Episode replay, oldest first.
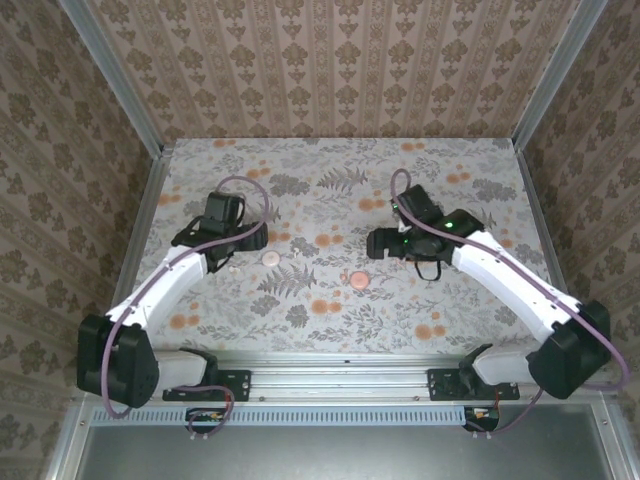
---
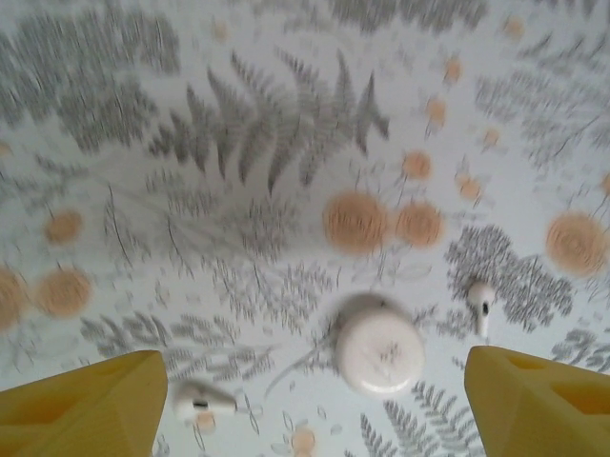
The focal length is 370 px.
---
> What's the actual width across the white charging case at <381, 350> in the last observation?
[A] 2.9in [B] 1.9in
B
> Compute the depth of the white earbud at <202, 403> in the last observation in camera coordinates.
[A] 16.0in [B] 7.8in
B
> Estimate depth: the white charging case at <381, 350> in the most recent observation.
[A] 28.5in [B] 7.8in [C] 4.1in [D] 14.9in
B
